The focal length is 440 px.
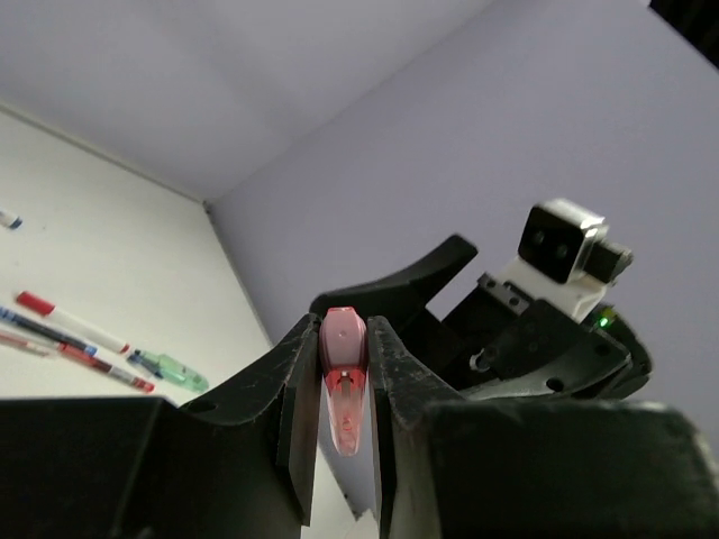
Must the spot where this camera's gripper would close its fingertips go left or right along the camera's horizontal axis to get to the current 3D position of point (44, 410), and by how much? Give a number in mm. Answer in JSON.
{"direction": "left", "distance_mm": 19}

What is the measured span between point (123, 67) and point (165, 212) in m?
0.242

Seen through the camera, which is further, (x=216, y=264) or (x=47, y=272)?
(x=216, y=264)

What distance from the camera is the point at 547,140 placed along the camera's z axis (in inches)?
31.80

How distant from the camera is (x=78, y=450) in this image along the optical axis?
32 millimetres

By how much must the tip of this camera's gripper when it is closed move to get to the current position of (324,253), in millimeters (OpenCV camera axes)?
(-74, -63, 764)

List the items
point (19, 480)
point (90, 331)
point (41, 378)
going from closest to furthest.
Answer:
point (19, 480), point (41, 378), point (90, 331)

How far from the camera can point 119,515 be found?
0.096ft

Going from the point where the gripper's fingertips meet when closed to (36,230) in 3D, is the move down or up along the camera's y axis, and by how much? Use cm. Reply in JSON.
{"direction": "up", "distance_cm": 6.7}

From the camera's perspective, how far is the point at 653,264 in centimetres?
72.9

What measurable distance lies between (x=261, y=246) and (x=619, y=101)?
2.454 ft

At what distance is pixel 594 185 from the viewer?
30.43 inches

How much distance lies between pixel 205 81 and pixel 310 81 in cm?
20.4

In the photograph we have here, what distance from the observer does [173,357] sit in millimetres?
579

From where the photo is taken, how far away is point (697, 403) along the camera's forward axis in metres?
0.686

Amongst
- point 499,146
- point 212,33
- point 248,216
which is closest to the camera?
point 212,33

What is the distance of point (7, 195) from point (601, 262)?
1.932 feet

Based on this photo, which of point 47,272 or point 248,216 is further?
point 248,216

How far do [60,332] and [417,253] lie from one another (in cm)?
59.2

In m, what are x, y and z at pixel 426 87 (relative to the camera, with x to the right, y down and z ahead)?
(0.130, -0.387, 0.898)

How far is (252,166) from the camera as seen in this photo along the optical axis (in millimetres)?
970

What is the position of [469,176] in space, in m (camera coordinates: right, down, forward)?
(0.204, -0.190, 0.843)

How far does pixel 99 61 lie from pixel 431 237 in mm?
599

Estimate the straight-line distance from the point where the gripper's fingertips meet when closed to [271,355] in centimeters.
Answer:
4.8

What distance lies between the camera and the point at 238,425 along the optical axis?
0.041m

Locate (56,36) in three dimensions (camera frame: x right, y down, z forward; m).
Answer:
(-0.388, -0.303, 0.552)

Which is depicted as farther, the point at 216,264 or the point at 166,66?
the point at 216,264
